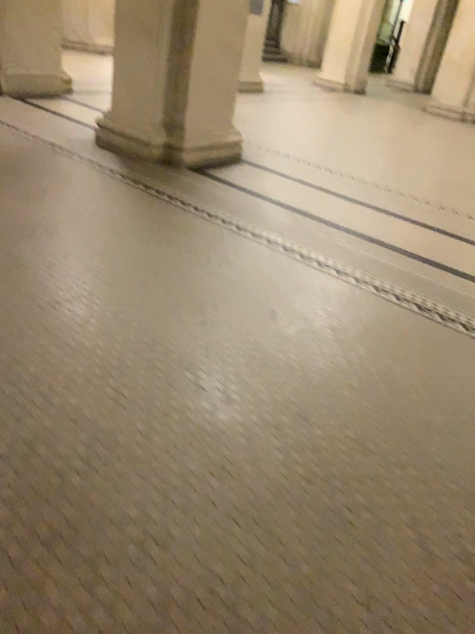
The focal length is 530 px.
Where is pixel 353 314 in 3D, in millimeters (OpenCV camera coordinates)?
(579, 22, 2605)

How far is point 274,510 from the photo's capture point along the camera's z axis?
149 centimetres

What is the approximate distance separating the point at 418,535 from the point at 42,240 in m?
2.21

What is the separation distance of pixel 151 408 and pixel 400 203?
3342 mm

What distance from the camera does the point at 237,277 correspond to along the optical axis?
2730mm

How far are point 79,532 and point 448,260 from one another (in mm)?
2884

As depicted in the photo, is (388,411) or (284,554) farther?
(388,411)

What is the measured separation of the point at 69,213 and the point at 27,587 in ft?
7.67

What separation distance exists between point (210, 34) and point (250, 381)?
3394mm

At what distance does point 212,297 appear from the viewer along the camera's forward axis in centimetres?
250

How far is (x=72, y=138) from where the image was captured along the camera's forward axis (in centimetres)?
445

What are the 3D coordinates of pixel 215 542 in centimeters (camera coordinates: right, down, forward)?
(-6, 60, 136)

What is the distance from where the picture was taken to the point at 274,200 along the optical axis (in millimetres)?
4070

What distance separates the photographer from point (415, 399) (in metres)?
2.07

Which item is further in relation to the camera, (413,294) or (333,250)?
(333,250)

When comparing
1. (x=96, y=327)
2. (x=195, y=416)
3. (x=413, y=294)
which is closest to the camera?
(x=195, y=416)

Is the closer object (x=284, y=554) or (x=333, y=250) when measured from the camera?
(x=284, y=554)

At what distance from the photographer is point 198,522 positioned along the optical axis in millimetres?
1410

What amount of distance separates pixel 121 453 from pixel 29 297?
982 mm

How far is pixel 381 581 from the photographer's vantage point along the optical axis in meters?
1.34

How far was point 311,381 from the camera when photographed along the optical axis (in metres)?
2.05

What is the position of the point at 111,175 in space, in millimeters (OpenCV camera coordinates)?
(-925, -990, 3891)

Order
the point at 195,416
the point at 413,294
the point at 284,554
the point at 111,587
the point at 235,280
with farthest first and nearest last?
the point at 413,294, the point at 235,280, the point at 195,416, the point at 284,554, the point at 111,587
